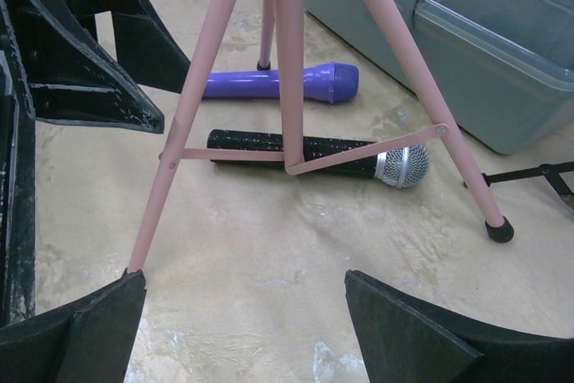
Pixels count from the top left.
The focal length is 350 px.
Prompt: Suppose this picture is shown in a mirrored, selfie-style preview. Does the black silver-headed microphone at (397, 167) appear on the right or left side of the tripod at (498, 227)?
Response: right

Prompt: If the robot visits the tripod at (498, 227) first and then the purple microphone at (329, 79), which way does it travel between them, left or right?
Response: left

